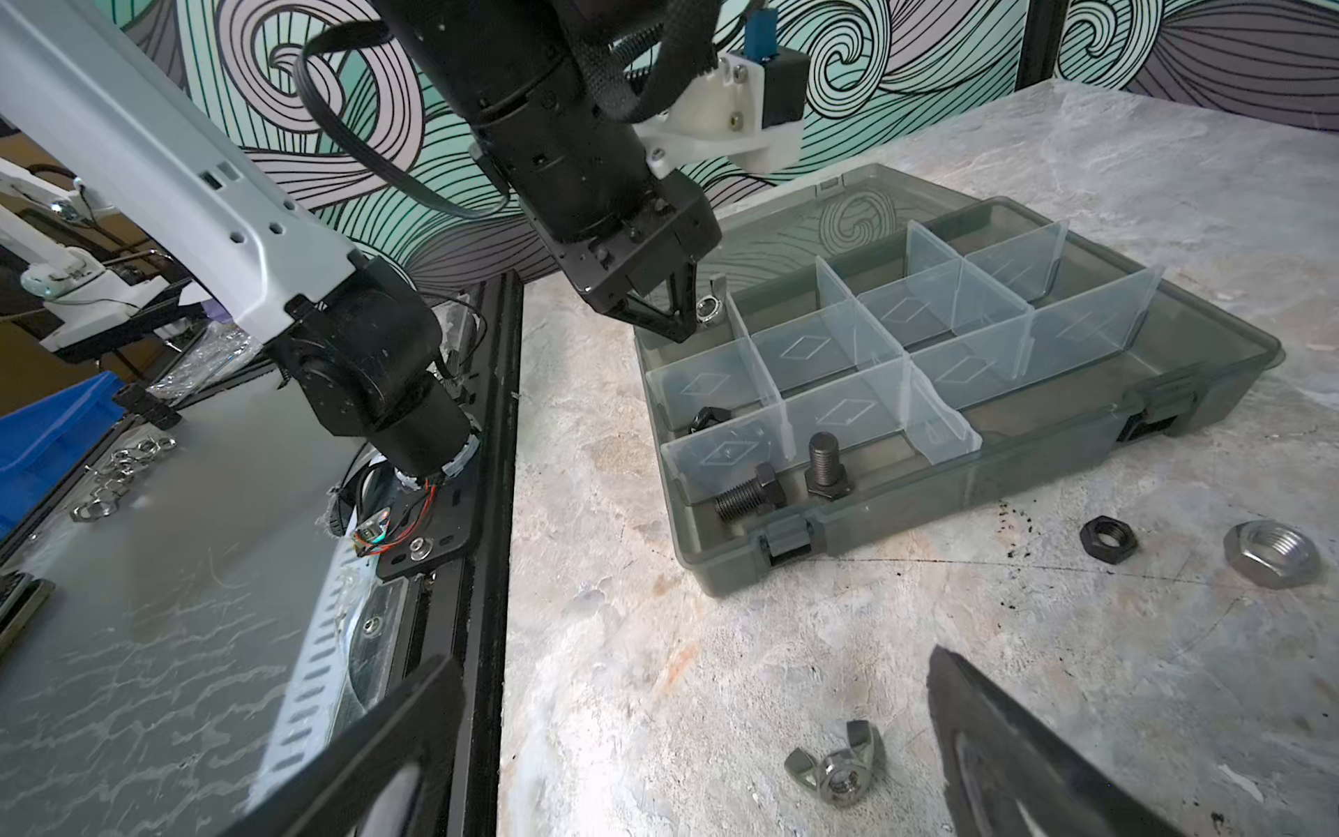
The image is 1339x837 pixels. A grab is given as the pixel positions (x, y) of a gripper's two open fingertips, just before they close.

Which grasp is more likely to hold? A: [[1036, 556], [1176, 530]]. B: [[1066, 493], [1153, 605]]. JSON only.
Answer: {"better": "A", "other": "blocked"}

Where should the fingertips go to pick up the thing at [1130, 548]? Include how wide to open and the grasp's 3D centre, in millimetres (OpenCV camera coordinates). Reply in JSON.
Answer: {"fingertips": [[1047, 563], [1165, 525]], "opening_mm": 57, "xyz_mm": [198, 60, 223]}

